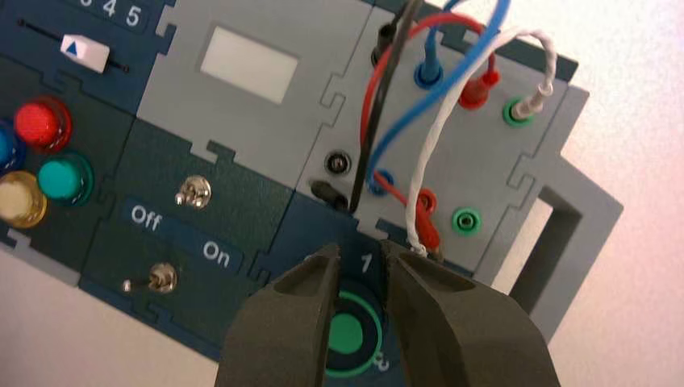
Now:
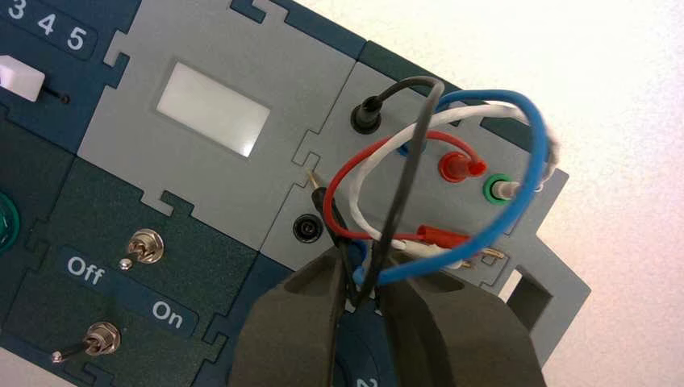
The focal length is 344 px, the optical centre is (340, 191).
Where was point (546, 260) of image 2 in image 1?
[573, 179]
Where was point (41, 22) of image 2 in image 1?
[106, 6]
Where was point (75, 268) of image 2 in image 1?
[137, 216]
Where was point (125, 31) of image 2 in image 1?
[172, 5]
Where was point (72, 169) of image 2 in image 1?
[133, 129]
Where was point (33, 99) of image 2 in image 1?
[100, 70]
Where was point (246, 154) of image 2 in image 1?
[279, 101]
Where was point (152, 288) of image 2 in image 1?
[203, 230]
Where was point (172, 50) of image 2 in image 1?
[212, 16]
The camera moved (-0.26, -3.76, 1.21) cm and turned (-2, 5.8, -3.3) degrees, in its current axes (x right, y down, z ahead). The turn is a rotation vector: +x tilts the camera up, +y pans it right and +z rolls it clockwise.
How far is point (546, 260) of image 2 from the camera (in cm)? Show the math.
Same point in image 1: (573, 179)
Lens distortion: small
Corrected for the turn = (573, 179) rotated by (2, -5.8, 3.3) degrees = (526, 180)
Parallax in y = 180 - 260 = -80 px
Pixels from centre = 180 - 191 = -11 px
Depth = (focal length * move down - pixels from centre * move ahead) / parallax = (344 * (-3.76) - (-11) * 1.21) / (-80) = (-1293.44 - (-13.31)) / (-80) = -1280.13 / (-80) = 16.0 cm
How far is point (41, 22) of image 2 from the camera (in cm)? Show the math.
Same point in image 1: (106, 6)
Lens distortion: small
Corrected for the turn = (106, 6) rotated by (2, -5.8, 3.3) degrees = (58, -41)
Parallax in y = -41 - 22 = -63 px
Pixels from centre = -41 - 191 = -232 px
Depth = (focal length * move down - pixels from centre * move ahead) / parallax = (344 * (-3.76) - (-232) * 1.21) / (-63) = (-1293.44 - (-280.72)) / (-63) = -1012.72 / (-63) = 16.1 cm
